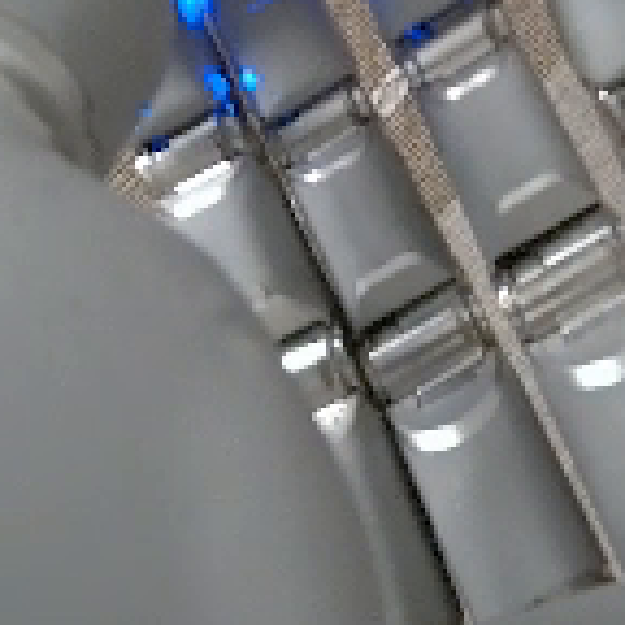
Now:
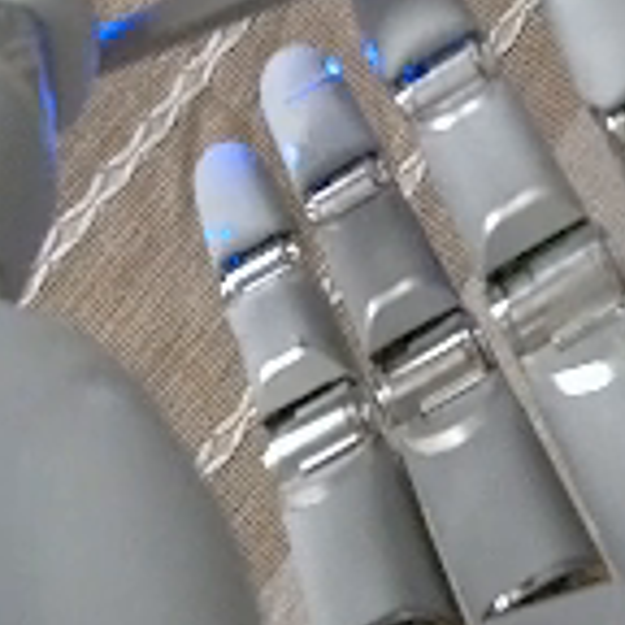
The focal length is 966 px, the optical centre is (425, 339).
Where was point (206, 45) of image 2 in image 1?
out of view
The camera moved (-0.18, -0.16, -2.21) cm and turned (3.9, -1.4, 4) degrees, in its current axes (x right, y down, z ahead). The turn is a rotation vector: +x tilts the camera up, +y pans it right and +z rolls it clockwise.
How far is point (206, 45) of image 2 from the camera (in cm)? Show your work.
In image 1: out of view, so can't triangulate
Estimated depth ≈ 45.6 cm
